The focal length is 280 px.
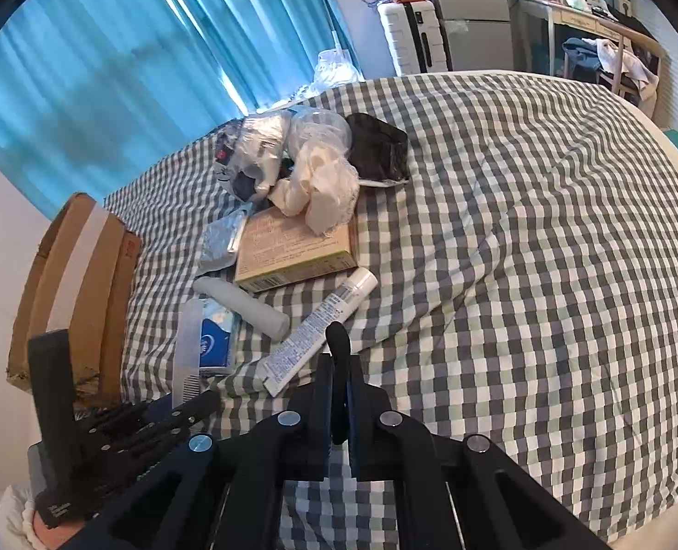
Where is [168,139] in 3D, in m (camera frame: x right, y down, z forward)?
(-0.815, -0.665, 1.081)

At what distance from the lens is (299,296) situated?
0.236 m

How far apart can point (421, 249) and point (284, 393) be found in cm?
15.5

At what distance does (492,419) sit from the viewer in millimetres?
145

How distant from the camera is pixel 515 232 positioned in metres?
0.198

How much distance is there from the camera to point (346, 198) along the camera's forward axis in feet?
0.673

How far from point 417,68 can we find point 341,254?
4.870 feet

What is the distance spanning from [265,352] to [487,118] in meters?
0.326

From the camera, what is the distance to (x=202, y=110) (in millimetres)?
1401

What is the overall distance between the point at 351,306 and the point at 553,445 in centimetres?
18.1

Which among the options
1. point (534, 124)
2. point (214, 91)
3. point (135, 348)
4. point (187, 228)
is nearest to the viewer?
point (534, 124)

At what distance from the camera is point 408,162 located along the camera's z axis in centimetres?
26.4

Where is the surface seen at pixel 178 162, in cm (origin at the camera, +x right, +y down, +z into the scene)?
(-28.3, -20.4, 42.0)

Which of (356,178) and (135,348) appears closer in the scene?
(356,178)

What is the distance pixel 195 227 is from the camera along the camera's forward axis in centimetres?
33.9

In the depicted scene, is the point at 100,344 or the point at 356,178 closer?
the point at 356,178

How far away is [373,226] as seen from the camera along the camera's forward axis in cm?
24.4

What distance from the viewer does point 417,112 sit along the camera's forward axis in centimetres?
27.2

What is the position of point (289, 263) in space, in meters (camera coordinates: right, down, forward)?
(-0.039, -0.009, 0.223)

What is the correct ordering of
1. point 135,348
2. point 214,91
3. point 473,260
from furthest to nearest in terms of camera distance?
point 214,91 → point 135,348 → point 473,260

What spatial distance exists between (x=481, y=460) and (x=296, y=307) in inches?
7.58

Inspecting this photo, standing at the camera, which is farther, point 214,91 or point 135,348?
point 214,91

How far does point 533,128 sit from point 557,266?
175 millimetres
